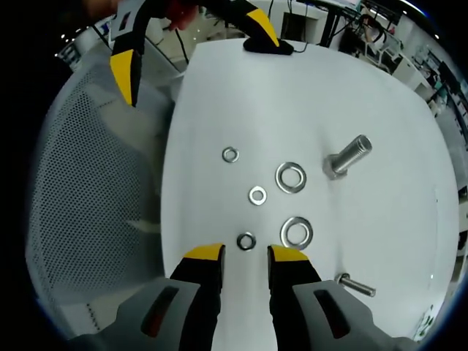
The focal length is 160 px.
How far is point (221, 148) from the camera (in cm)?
18.0
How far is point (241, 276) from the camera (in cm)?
13.6
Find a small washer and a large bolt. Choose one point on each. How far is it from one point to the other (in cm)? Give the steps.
Small washer: at (257, 202), depth ≈ 15.8 cm
Large bolt: at (337, 164), depth ≈ 14.5 cm
Gap in the image plane ≈ 9.7 cm
Depth gap = 15.8 − 14.5 = 1.3 cm
Distance = √(gap in the image plane² + depth gap²) = √(9.7² + 1.3²) = 9.8 cm
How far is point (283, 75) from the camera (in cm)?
22.2
